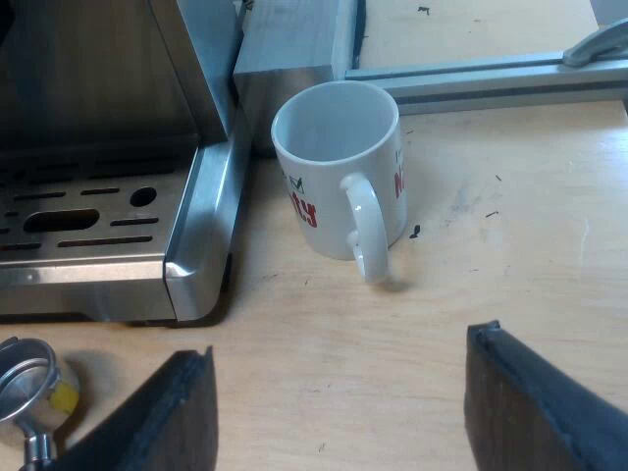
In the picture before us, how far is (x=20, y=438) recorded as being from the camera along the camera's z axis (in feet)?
1.168

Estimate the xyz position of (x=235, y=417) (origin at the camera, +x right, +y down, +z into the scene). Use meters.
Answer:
(-0.052, 0.102, 0.359)

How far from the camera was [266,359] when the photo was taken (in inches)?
15.02

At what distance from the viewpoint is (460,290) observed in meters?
0.393

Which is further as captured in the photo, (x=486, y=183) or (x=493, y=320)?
(x=486, y=183)

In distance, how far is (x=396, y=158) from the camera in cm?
37.9

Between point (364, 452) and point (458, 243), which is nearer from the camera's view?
point (364, 452)

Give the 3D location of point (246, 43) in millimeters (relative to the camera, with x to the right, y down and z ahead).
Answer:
(-60, -160, 476)

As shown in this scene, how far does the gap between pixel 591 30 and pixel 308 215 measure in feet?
1.110

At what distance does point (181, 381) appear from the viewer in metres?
0.099

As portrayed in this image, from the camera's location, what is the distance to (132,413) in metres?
0.089

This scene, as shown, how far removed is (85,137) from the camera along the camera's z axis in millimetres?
456

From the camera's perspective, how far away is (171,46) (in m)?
0.393

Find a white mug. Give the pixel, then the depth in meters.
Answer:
[339, 172], 0.357 meters

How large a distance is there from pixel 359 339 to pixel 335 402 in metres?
0.046

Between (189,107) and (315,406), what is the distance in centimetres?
22.6

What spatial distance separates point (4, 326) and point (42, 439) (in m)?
0.116

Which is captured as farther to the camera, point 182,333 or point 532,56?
point 532,56
